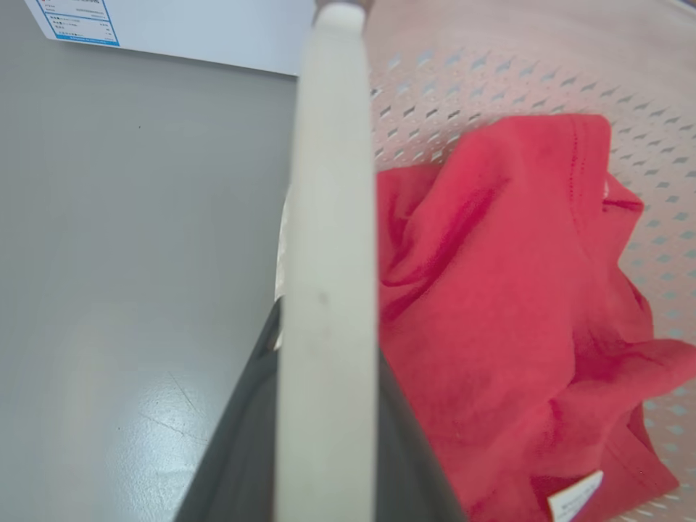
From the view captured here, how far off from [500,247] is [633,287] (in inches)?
6.00

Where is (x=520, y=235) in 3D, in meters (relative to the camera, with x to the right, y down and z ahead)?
(0.068, -0.010, 0.145)

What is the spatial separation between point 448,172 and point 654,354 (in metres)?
0.105

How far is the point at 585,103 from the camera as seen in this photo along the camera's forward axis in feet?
0.579

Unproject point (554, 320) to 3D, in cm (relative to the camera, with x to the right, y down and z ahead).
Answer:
(7.7, 2.2, 13.6)

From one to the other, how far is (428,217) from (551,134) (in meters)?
0.079

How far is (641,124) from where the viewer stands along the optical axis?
7.33 inches

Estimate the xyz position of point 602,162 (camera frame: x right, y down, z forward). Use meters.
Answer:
(0.125, -0.049, 0.178)

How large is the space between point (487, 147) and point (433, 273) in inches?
2.59

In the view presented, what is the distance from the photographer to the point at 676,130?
186 mm

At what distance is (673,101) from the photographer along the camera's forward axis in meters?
0.174

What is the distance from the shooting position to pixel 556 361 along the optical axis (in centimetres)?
13.1

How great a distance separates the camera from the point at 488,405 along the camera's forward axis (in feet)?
0.426

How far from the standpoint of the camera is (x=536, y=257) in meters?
0.144

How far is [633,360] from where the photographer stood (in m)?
0.139

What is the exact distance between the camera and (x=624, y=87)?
170mm
